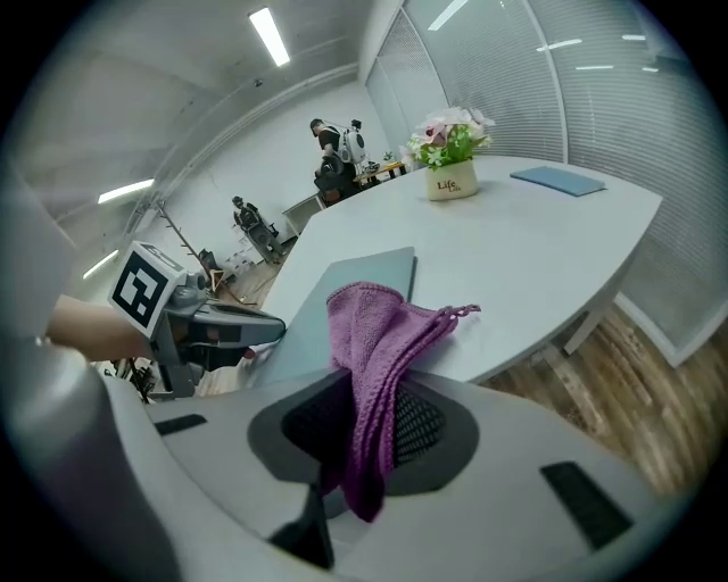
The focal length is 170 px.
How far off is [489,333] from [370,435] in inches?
4.45

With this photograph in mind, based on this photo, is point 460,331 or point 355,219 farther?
point 355,219

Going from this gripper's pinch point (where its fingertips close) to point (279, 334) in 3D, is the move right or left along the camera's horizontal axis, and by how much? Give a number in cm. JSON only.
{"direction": "left", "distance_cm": 10.5}

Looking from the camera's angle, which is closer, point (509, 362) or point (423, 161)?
point (509, 362)

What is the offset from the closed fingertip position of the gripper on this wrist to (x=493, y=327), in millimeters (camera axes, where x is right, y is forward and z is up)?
(109, 13, 20)

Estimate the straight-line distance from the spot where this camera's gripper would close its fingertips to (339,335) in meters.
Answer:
0.026

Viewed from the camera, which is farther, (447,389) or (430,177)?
(430,177)

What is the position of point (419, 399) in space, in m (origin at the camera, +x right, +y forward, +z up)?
(0.023, 0.067, -0.050)

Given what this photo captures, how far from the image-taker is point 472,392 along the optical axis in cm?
6.2

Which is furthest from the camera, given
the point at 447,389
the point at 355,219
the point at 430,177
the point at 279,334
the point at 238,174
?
the point at 238,174

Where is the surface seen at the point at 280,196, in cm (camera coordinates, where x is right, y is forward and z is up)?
(-194.6, 337.2, 205.9)

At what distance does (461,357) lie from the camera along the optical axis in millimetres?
115

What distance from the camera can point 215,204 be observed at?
3.133 metres

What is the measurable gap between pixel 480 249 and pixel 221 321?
315 mm

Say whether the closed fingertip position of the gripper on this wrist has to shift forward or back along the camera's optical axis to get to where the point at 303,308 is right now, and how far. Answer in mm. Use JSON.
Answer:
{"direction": "forward", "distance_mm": 125}

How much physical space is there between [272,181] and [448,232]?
14.189 ft

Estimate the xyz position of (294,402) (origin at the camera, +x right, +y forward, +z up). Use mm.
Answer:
(-29, 58, -46)

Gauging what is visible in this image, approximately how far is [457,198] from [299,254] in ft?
1.411

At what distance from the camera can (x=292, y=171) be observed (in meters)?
3.159

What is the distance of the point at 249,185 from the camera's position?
3131 mm

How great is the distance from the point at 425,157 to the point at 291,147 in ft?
13.632

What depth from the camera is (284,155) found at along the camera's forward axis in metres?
2.958

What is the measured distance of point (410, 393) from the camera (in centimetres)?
7.3

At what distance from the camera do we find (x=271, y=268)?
3221mm

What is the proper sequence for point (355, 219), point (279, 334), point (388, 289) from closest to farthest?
1. point (388, 289)
2. point (279, 334)
3. point (355, 219)

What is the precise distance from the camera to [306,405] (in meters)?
0.061

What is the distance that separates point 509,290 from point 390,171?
9.251 ft
